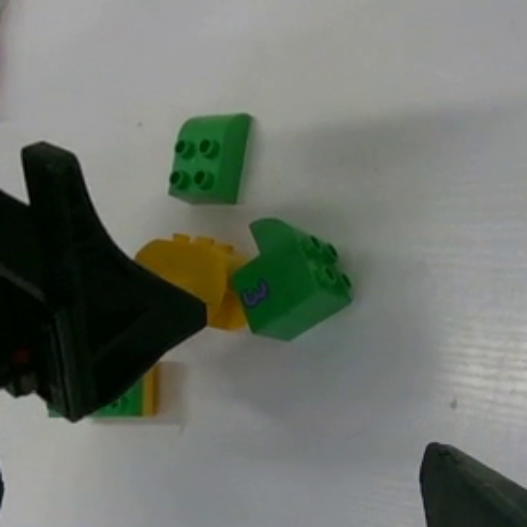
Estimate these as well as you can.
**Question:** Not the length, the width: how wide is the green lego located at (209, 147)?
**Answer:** 0.034 metres

